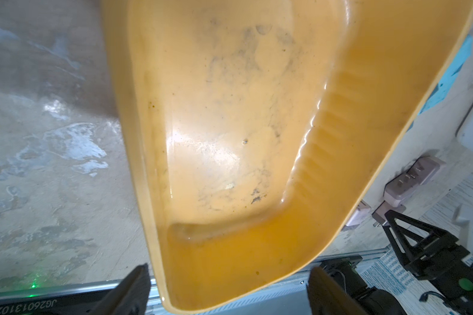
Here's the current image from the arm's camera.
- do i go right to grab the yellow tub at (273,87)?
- yes
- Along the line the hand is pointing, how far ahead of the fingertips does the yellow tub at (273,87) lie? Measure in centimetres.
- 9.3 centimeters.
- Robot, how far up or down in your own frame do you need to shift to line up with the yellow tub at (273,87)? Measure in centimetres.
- Jog 6.8 centimeters up.
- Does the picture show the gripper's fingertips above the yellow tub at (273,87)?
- No.
